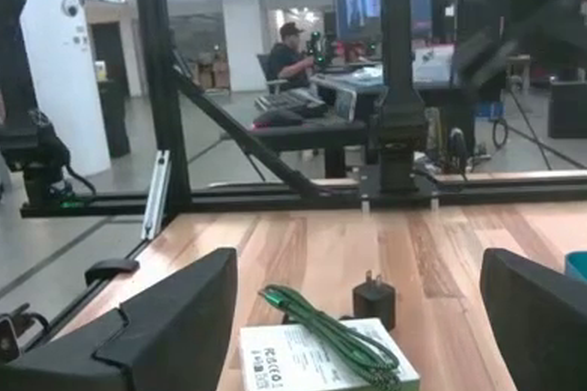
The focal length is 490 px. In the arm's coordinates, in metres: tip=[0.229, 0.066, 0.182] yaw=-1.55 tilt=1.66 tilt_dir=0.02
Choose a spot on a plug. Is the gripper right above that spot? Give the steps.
Plug: at (375, 294)
Spot straight below the gripper: below the image
Gap right in the image ≈ 0.041 m
Gap up in the image ≈ 0.294 m
Image right, in the arm's axes = (cos(yaw), sin(yaw)) = (cos(-1.55), sin(-1.55)) = (0.021, -1.000)
Image up, in the arm's axes = (-sin(yaw), cos(yaw)) = (1.000, 0.021)
Move = gap right × image right + gap up × image up = 0.041 × (0.021, -1.000) + 0.294 × (1.000, 0.021) = (0.295, -0.035) m
Goal = tip + move = (0.229, 0.066) + (0.295, -0.035) = (0.524, 0.031) m
Length of the move = √(0.295² + (-0.035)²) = 0.297 m
Lined up (within 0.02 m)? 0.297 ≥ 0.02, so no
